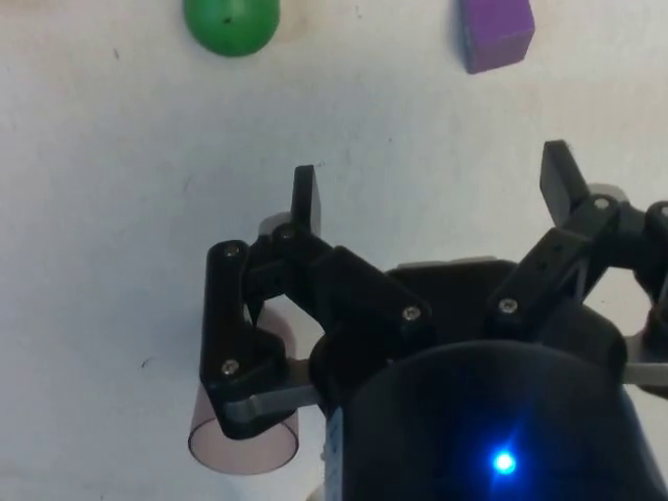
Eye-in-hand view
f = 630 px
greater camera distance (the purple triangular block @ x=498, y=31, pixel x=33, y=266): Pixel x=33, y=266.
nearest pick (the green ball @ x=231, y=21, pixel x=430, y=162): The green ball @ x=231, y=21.
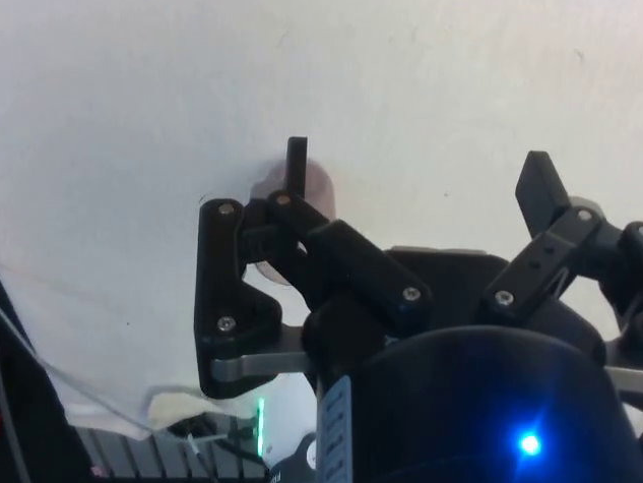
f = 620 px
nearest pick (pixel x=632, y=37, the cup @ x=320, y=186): Pixel x=632, y=37.
